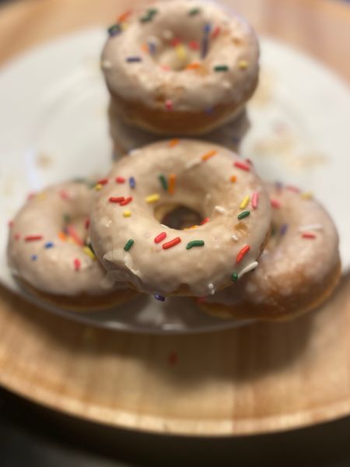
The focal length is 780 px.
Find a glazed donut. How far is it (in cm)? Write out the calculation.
Pixel: (171, 247)
Opposite edges: (90, 234), (269, 203)
Apparent span = √((269 - 90)² + (234 - 203)²) = 182 px
Actual span ≈ 7.5 cm
Depth = focal length × actual span / apparent span = 780 × 7.5 / 182 = 32.1 cm
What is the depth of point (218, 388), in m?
0.367
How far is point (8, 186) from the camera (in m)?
0.418
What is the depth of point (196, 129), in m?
0.355
